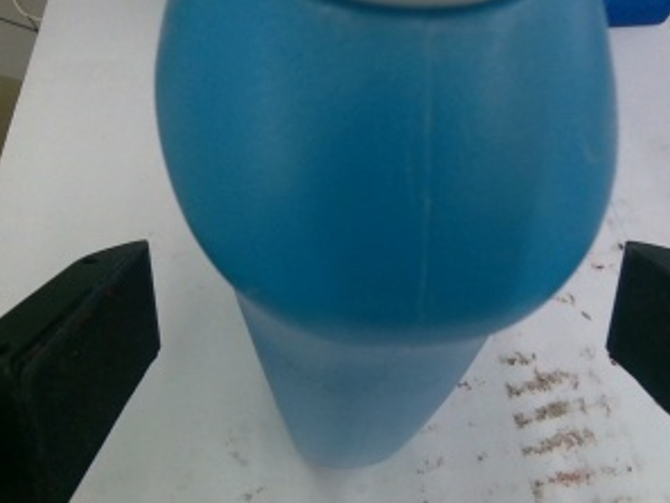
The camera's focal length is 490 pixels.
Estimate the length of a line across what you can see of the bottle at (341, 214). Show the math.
True span ~ 4.0 cm
Edge pixels: (183, 214), (601, 214)
Span in the image = 601 - 183 = 418 px
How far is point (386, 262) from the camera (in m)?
0.042
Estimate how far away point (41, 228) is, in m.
0.222
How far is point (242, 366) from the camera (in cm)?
19.4
